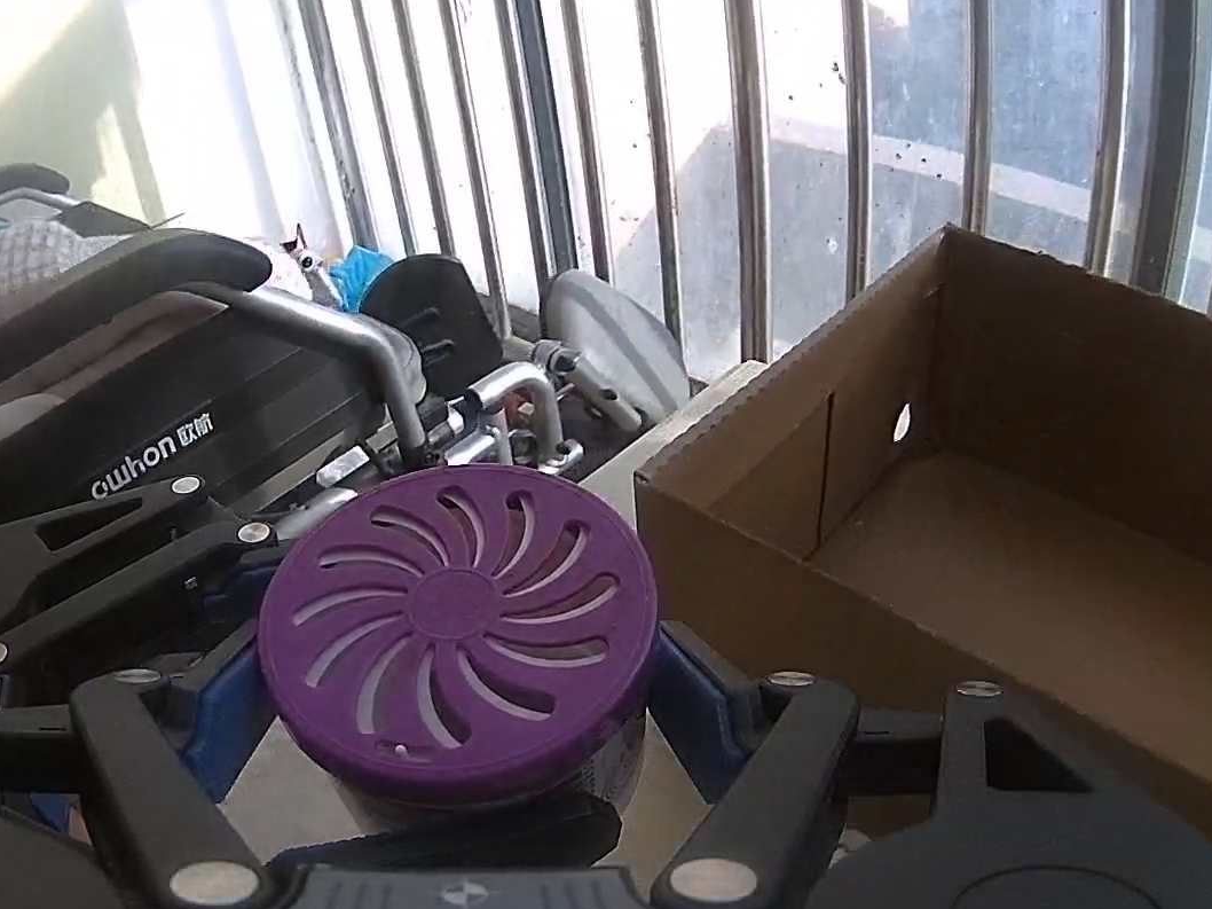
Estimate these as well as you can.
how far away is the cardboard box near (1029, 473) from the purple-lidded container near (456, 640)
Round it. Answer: approx. 38 cm
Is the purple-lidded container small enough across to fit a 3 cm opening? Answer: no
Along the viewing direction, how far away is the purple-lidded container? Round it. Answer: approx. 11 cm
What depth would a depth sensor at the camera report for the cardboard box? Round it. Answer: approx. 37 cm
